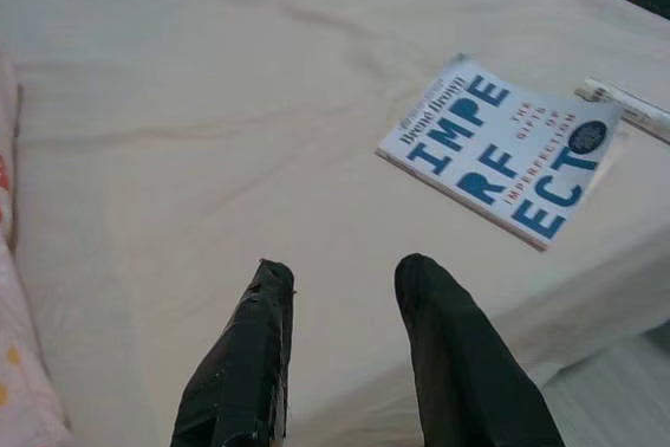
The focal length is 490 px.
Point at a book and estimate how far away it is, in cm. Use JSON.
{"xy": [516, 154], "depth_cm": 46.9}
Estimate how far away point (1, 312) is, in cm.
37.2
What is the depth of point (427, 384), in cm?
8.2
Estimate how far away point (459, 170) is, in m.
0.475
